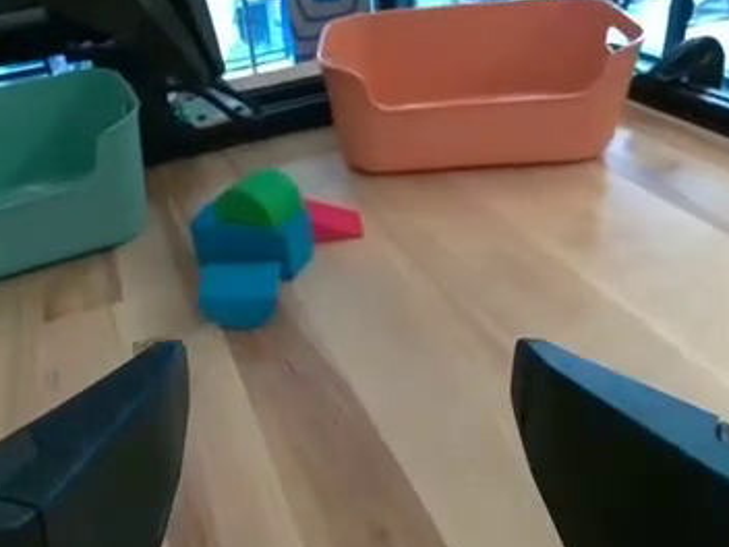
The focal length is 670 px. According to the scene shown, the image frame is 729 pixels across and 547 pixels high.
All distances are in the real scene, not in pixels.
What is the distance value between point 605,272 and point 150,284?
23.9cm

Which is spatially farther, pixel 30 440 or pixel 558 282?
pixel 558 282

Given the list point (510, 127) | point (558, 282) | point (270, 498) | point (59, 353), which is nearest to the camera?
point (270, 498)

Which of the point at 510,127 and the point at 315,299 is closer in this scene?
the point at 315,299

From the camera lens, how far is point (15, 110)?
436 millimetres

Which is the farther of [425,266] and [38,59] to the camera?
[38,59]

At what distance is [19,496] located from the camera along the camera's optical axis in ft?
0.191

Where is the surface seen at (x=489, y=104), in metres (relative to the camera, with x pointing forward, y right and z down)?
(0.433, 0.078, -0.107)

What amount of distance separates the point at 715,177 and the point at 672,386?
0.656 feet

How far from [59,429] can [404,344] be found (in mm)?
246

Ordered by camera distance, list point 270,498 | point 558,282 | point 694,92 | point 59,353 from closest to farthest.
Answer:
1. point 270,498
2. point 59,353
3. point 558,282
4. point 694,92

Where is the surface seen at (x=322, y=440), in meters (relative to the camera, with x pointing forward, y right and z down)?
(0.266, -0.017, 0.065)

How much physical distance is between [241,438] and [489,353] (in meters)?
0.114

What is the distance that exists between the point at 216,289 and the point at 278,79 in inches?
12.74

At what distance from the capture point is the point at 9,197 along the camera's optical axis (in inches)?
17.89

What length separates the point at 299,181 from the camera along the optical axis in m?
0.465

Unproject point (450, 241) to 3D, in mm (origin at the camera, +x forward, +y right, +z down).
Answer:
(385, 47, -18)

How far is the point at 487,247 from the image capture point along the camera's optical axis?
376 mm

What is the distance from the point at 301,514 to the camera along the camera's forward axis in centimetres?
23.8

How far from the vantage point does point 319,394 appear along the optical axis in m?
0.287

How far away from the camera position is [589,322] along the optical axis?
318mm

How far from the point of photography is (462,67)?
557 millimetres

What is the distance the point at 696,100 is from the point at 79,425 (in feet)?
1.684
